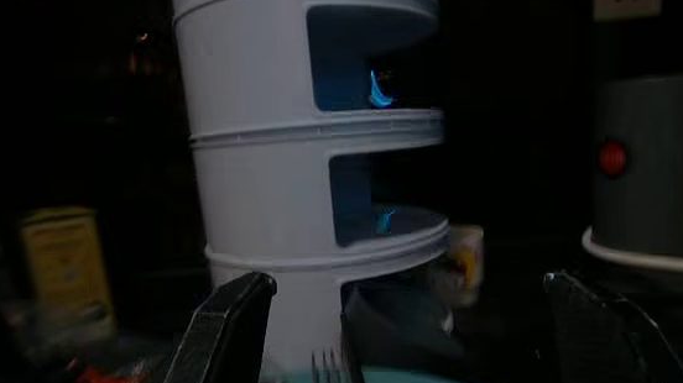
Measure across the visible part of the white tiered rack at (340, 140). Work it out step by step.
True size ≈ 21.6 cm
Endpoints: (194, 157), (441, 129)
Size in pixels = √((441 - 194)² + (157 - 129)²) = 249 px
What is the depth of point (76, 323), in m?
0.491
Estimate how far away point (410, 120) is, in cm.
42.1
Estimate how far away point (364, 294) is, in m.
0.398
